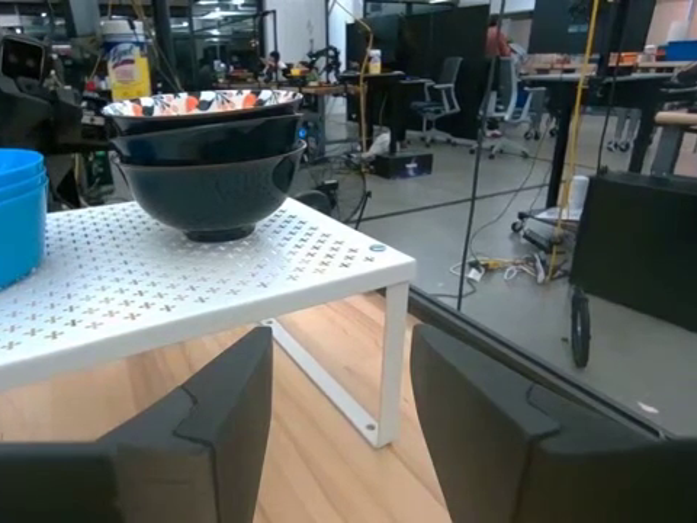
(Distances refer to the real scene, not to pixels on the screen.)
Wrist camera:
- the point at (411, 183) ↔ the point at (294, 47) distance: 2.0 m
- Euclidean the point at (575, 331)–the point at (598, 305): 0.5 m
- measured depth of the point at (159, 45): 1.3 m
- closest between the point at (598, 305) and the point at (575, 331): The point at (575, 331)
